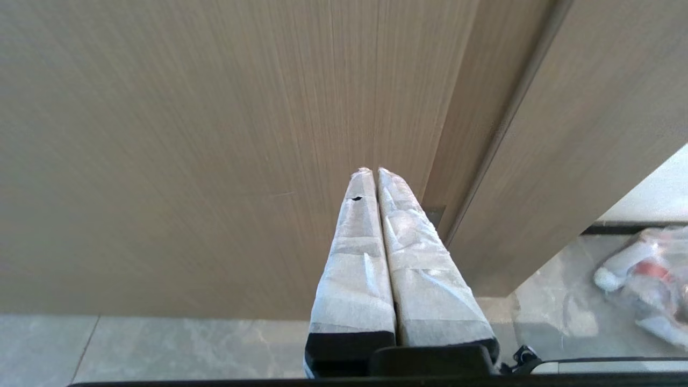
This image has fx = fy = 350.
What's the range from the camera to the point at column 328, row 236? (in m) Looks like 0.393 m.
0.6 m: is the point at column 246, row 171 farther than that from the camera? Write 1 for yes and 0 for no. 0
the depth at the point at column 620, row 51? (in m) 0.256 m.
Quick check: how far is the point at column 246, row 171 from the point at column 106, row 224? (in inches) The distance is about 8.1 in.
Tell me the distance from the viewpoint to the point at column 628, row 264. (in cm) Approximately 69.8 cm.
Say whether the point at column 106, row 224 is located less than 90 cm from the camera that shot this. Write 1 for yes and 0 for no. 1
